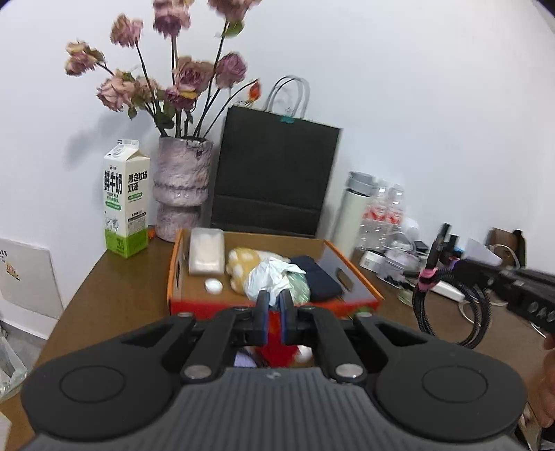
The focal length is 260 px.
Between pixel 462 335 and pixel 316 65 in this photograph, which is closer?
pixel 462 335

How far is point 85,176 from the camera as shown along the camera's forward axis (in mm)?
569

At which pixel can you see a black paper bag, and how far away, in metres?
(274,177), 0.556 metres

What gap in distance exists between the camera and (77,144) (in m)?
0.528

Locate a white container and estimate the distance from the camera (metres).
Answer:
[206,252], 0.455 metres

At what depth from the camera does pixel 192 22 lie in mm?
457

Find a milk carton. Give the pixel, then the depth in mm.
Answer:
[127,201], 424 mm

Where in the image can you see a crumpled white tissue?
(269, 278)

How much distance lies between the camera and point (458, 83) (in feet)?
1.999

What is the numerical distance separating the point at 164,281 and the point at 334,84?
1.997 ft

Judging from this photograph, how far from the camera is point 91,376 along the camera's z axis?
4.6 cm

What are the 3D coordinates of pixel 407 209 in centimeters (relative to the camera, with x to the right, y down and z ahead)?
(43.4, -7.5, 76.8)

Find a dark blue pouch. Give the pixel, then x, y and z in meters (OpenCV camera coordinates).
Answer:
(317,278), at (0.083, 0.087, 0.488)

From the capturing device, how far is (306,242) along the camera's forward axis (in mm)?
567

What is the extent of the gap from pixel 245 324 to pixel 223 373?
0.114ft

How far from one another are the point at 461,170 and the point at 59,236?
1392mm

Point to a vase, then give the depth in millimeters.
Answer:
[182,187], 512 millimeters

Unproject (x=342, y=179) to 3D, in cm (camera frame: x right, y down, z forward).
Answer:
(18.7, -14.8, 69.4)

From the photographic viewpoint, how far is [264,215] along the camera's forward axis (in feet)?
1.913

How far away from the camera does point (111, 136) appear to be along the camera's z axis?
545 mm

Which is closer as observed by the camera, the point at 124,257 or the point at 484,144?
the point at 124,257

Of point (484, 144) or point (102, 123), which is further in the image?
point (484, 144)

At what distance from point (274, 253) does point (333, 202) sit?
26.7 cm
